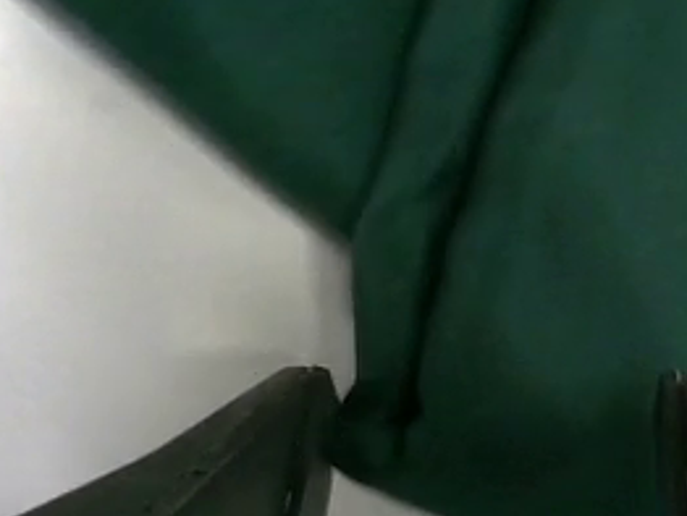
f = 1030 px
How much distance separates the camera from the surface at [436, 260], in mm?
~150 mm
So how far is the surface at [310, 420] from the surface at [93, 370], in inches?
~1.4 in
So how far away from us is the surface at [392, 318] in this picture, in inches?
~5.9 in
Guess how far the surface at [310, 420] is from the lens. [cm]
~14.8 cm
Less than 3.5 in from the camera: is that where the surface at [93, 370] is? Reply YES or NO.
NO
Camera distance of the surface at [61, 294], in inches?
~6.2 in
